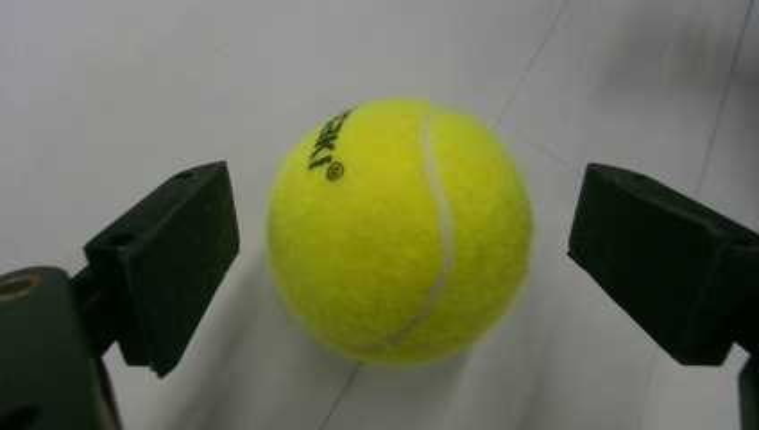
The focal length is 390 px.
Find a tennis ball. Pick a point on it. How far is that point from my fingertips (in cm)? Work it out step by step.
Where the fingertips would meet: pixel (396, 198), depth ≈ 10.8 cm
Tennis ball: pixel (401, 215), depth ≈ 7.1 cm
Ahead = object depth - fingertip depth = 7.1 - 10.8 = -3.7 cm
Right of the fingertips ≈ -0.1 cm
Down from the fingertips ≈ 0.5 cm
Distance = sqrt(ahead^2 + right^2 + down^2) = sqrt((-3.7)^2 + (-0.1)^2 + 0.5^2) = 3.7 cm
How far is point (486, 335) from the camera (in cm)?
13.2
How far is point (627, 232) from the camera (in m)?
0.074
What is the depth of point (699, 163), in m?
0.179
